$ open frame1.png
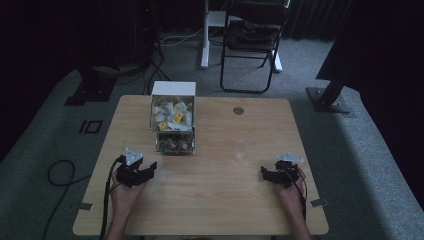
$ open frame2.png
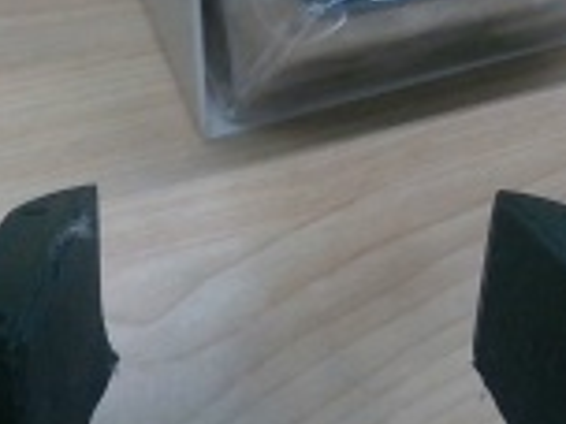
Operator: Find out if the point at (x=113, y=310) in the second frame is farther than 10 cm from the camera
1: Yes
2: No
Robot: 1
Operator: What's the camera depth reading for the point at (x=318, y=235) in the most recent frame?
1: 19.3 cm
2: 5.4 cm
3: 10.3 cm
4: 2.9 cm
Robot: 1
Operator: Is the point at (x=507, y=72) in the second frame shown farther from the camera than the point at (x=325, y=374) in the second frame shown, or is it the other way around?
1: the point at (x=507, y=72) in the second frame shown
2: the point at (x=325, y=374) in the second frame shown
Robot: 1
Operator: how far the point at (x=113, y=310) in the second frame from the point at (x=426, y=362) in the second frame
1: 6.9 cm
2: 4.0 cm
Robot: 1
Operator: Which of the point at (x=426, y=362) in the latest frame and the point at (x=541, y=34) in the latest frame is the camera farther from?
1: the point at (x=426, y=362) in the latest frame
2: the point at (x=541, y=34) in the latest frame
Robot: 2
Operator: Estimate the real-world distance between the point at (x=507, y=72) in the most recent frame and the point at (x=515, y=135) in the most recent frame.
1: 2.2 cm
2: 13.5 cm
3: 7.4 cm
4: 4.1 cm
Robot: 1
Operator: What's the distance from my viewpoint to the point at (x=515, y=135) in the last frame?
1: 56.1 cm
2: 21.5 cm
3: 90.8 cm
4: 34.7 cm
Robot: 2
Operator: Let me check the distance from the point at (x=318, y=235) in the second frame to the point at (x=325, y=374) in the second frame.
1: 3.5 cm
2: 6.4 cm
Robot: 1
